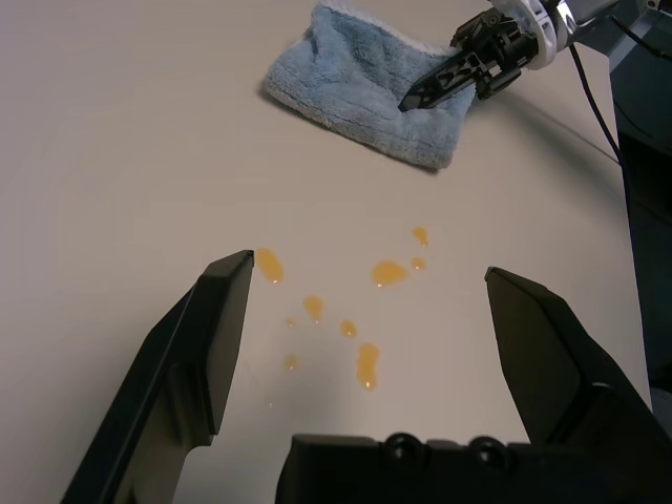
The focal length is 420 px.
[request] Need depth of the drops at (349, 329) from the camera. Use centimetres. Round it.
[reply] 24 cm
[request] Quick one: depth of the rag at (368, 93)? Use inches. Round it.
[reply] 13 in
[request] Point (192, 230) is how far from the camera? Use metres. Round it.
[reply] 0.24 m
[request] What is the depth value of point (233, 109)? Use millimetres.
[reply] 307 mm
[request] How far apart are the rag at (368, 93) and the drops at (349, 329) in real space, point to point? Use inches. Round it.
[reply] 8 in
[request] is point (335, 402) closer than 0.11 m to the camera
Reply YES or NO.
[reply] NO
